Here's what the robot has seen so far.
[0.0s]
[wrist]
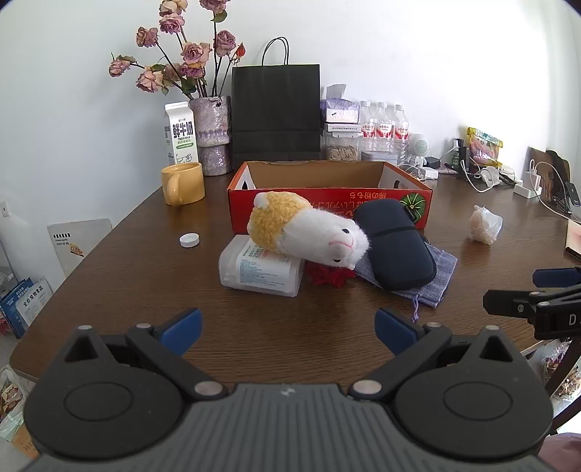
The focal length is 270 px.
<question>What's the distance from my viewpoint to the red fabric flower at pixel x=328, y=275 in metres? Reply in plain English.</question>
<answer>Somewhere near 0.291 metres.</answer>
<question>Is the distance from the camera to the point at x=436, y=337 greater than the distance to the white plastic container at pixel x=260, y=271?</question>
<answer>no</answer>
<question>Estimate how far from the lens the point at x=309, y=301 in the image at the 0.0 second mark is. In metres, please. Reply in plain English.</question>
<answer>That's 0.277 metres.</answer>
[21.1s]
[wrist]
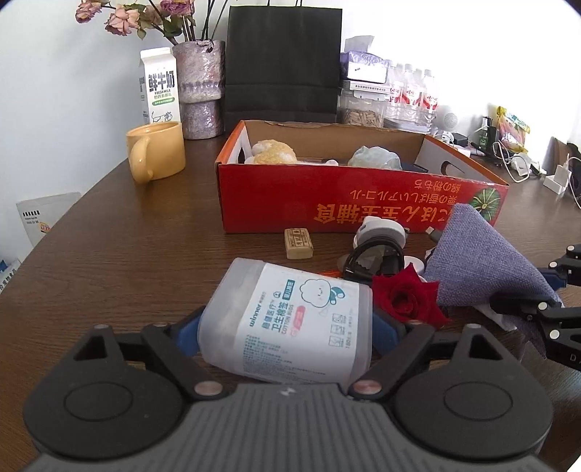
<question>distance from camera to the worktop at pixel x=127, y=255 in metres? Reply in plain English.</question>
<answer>Its depth is about 0.227 metres.</answer>
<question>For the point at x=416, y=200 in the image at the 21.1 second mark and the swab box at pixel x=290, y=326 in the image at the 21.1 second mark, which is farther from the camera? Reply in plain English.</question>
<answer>The point at x=416, y=200 in the image at the 21.1 second mark is farther.</answer>
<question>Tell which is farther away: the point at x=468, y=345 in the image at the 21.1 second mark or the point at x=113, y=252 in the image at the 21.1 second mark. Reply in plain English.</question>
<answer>I think the point at x=113, y=252 in the image at the 21.1 second mark.</answer>
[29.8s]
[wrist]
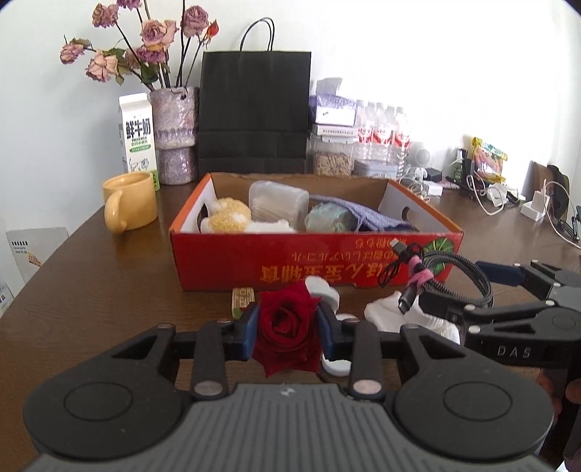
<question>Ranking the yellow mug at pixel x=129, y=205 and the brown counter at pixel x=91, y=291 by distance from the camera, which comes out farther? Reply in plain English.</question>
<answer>The yellow mug, I'd say.</answer>
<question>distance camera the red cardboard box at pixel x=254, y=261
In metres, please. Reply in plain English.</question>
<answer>The depth is 0.260 metres.</answer>
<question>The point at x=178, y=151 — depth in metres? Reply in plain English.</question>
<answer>Around 0.581 metres.</answer>
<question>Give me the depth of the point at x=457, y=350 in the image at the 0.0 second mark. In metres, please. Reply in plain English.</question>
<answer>It's 0.077 metres away.</answer>
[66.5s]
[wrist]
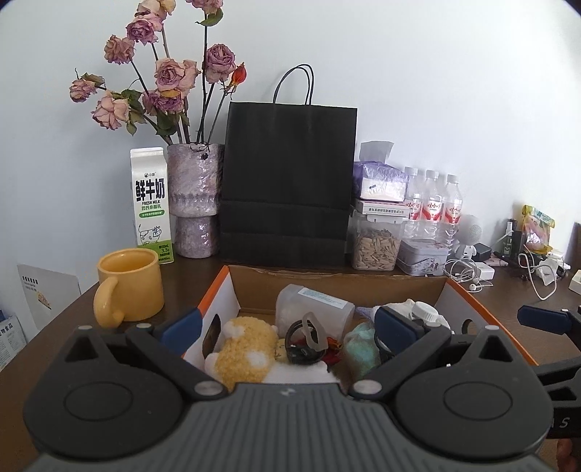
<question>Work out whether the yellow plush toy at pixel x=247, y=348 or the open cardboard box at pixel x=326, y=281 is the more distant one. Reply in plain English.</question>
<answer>I'd go with the open cardboard box.</answer>
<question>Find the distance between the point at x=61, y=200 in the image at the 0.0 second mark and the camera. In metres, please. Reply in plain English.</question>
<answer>Depth: 0.866 metres.</answer>
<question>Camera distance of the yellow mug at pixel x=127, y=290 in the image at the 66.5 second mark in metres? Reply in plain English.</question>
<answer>Approximately 0.301 metres.</answer>
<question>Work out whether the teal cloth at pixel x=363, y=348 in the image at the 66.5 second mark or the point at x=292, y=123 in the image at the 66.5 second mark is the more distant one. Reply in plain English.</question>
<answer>The point at x=292, y=123 in the image at the 66.5 second mark is more distant.</answer>
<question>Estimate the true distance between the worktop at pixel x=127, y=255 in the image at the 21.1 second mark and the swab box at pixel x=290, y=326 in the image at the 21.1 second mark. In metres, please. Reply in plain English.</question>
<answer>Estimated: 0.192 metres.</answer>
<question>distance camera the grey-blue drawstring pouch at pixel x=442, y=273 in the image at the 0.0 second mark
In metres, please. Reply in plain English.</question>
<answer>The grey-blue drawstring pouch at pixel x=442, y=273 in the image at the 0.0 second mark sits about 0.281 metres away.</answer>
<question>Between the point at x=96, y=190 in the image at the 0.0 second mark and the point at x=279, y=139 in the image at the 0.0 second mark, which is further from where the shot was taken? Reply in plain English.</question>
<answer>The point at x=96, y=190 in the image at the 0.0 second mark, I'd say.</answer>
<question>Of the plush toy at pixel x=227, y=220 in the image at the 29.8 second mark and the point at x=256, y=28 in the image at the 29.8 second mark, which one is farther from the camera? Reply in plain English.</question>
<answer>The point at x=256, y=28 in the image at the 29.8 second mark is deeper.</answer>
